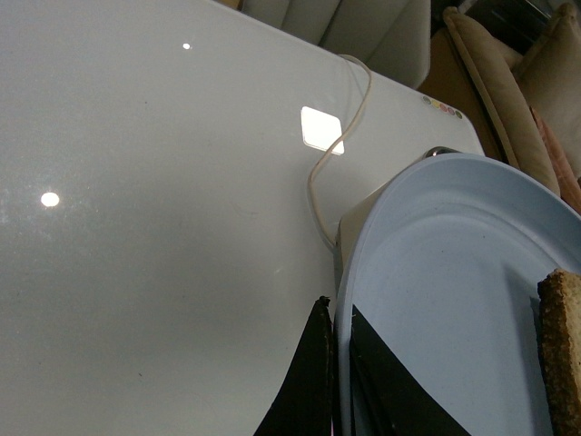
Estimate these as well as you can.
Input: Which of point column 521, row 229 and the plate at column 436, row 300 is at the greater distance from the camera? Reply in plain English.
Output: Point column 521, row 229.
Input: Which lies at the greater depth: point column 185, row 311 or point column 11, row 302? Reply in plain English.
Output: Point column 185, row 311, it's more distant.
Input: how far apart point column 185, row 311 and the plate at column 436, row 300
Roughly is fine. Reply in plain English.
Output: Roughly 28 centimetres.
